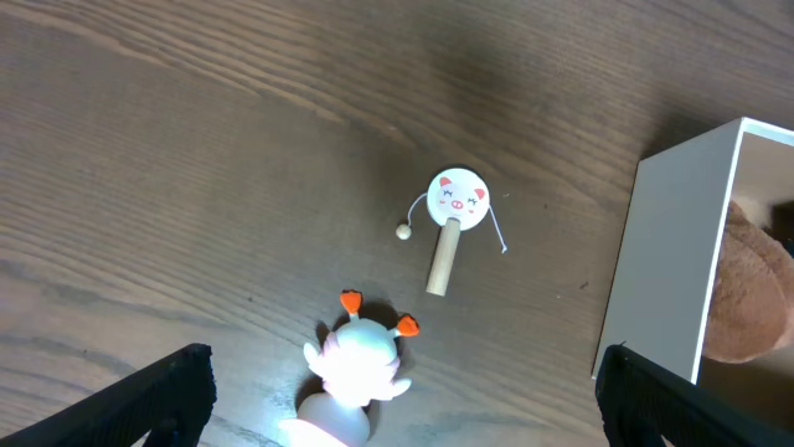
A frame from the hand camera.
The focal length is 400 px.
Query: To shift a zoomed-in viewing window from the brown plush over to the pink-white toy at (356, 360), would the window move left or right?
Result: left
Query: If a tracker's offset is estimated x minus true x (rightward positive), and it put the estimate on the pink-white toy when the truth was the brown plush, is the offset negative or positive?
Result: negative
